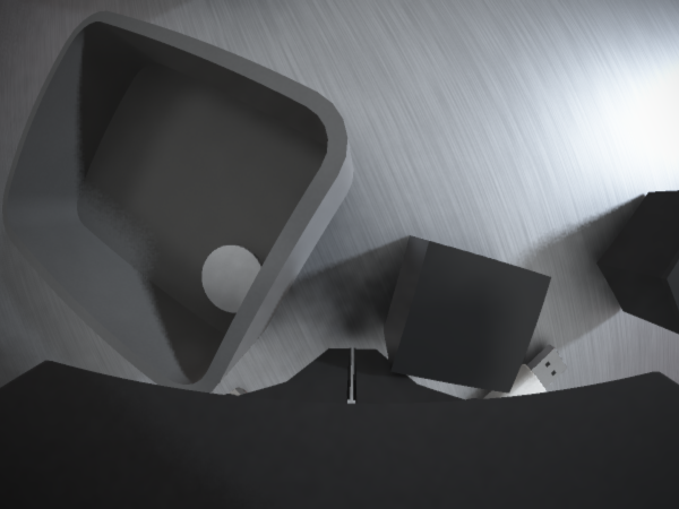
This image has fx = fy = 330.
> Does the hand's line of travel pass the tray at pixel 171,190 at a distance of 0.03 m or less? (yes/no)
no
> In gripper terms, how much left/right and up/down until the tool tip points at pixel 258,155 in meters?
left by 0.030 / up by 0.063
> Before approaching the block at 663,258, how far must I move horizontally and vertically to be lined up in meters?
right by 0.096 / up by 0.036
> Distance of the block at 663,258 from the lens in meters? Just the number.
0.070
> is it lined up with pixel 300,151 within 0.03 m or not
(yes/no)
no
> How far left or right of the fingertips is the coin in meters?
left by 0.040
